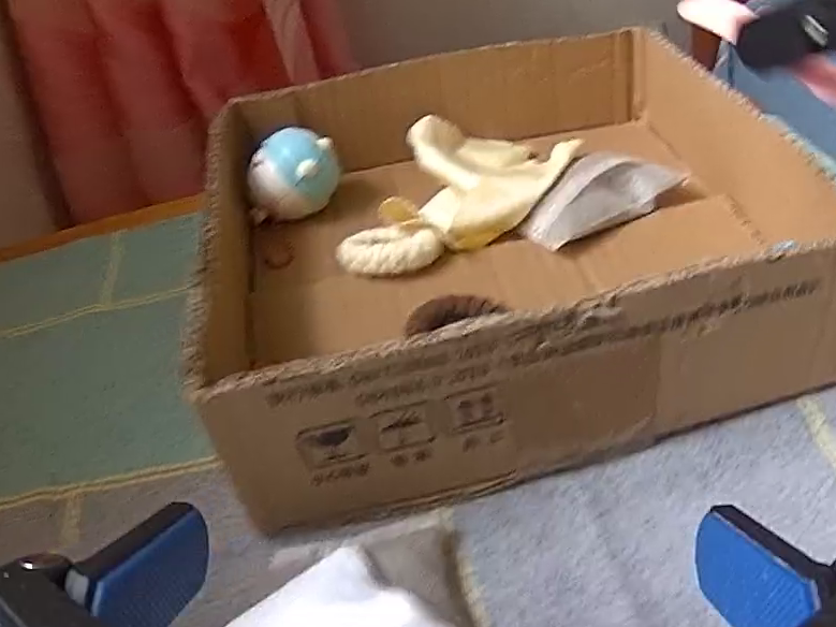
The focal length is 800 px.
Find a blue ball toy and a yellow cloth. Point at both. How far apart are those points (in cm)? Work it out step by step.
Blue ball toy: at (292, 173), depth: about 40.0 cm
Yellow cloth: at (483, 189), depth: about 38.8 cm
Offset across the image: about 9.8 cm
Depth offset = 40.0 - 38.8 = 1.2 cm
Total distance = sqrt(offset across the image^2 + depth offset^2) = sqrt(9.8^2 + 1.2^2) = 9.9 cm
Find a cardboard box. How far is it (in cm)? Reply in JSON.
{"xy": [547, 388], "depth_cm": 26.6}
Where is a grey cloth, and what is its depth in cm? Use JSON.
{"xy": [601, 205], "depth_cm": 38.1}
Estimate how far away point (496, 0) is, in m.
1.19
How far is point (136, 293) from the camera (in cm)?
41.3
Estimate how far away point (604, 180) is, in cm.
38.4
